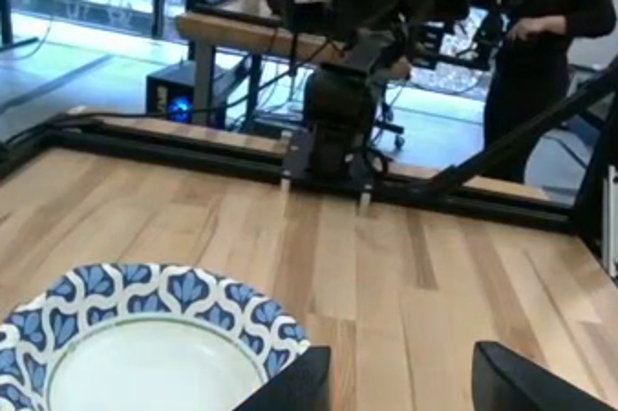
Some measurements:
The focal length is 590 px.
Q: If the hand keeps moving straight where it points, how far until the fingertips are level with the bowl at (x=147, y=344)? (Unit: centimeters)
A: 25.6 centimeters.
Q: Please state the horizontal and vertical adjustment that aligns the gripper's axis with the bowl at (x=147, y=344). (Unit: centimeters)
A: 14.4 centimeters left and 12.7 centimeters down.
